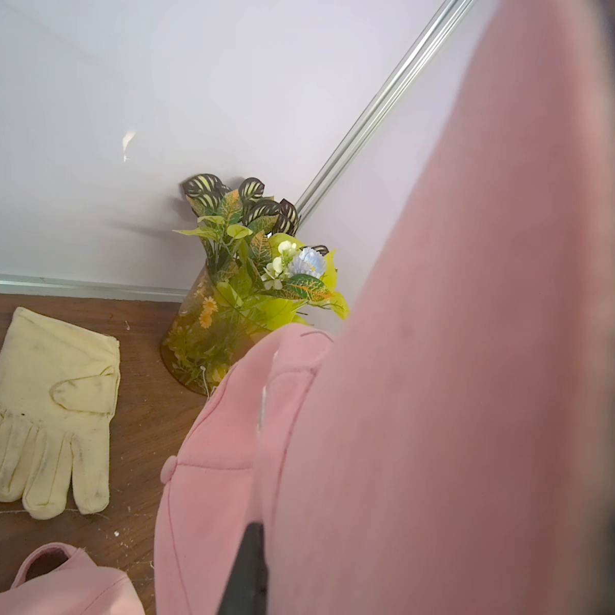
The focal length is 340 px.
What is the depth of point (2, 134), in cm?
35.6
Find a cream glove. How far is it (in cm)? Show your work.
Location: (44, 411)
Edge pixels: (23, 505), (82, 328)
Size in pixels = sqrt((82 - 23)^2 + (505 - 328)^2) = 187 px
Physical size: about 22.5 cm
Distance from the camera = focal length * physical size / size in pixels = 340 * 22.5 / 187 = 40.9 cm
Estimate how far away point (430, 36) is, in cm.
57.5
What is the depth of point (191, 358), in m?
0.544
